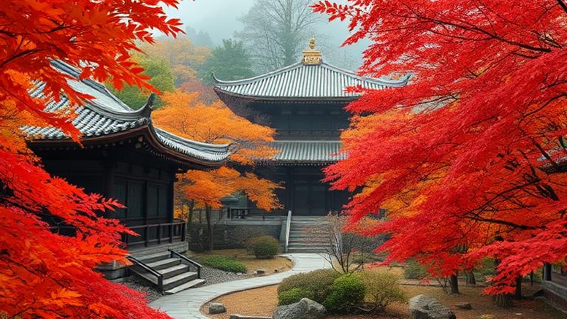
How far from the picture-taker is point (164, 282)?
1422cm

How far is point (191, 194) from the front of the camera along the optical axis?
65.6 ft

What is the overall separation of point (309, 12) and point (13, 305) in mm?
55381

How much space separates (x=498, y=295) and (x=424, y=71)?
7.99 meters

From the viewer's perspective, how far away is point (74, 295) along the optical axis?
2667mm

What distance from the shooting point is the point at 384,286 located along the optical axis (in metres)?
10.9

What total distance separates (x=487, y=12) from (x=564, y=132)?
1.41m

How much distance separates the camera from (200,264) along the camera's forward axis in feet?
62.1

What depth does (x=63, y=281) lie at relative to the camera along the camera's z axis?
310 cm

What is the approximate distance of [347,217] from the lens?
20409mm

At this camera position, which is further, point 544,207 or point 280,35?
point 280,35

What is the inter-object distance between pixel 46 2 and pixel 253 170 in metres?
25.5

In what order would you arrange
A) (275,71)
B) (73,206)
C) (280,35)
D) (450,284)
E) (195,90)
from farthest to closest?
(280,35) → (195,90) → (275,71) → (450,284) → (73,206)

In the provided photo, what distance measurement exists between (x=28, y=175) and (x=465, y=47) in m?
4.11

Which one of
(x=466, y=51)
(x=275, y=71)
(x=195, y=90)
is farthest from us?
(x=195, y=90)

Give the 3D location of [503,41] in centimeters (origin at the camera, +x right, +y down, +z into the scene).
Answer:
(213, -115, 463)

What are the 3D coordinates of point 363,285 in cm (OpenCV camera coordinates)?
(183, 288, 1102)

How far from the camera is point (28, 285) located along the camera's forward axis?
260 cm

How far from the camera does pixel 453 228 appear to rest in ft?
19.5

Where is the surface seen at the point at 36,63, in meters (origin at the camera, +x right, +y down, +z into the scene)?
(-1.08, -0.42, 2.18)

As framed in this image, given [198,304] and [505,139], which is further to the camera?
[198,304]

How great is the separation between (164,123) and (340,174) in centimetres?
1498

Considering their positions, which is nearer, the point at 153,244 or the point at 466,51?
the point at 466,51
